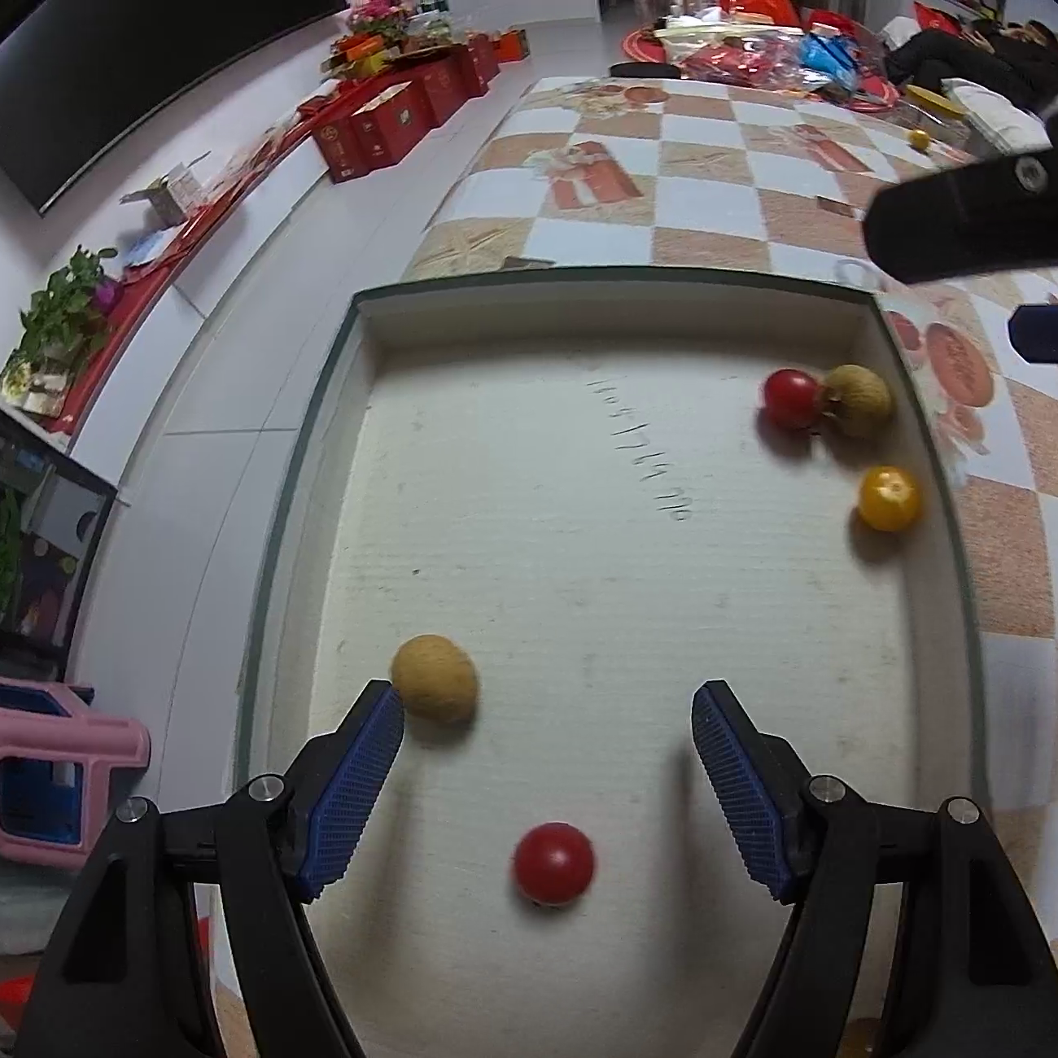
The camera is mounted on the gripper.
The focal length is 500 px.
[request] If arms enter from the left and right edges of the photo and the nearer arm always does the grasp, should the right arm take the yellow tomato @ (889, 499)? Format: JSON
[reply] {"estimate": "yes"}
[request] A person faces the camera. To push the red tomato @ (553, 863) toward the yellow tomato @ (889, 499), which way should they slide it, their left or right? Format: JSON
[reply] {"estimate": "left"}
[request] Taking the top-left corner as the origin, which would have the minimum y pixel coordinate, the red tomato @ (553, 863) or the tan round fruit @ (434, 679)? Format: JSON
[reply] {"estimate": "the tan round fruit"}
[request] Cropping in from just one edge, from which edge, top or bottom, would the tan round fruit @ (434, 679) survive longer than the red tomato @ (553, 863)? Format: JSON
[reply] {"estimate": "bottom"}
